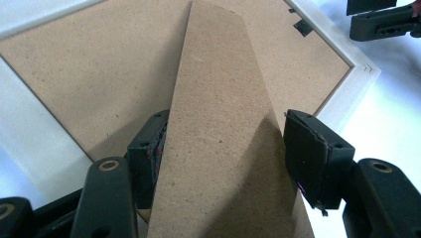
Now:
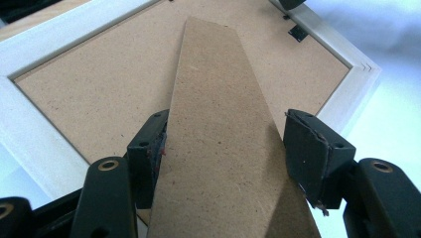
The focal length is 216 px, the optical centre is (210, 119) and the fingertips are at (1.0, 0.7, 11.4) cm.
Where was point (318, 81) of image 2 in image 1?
[321, 77]
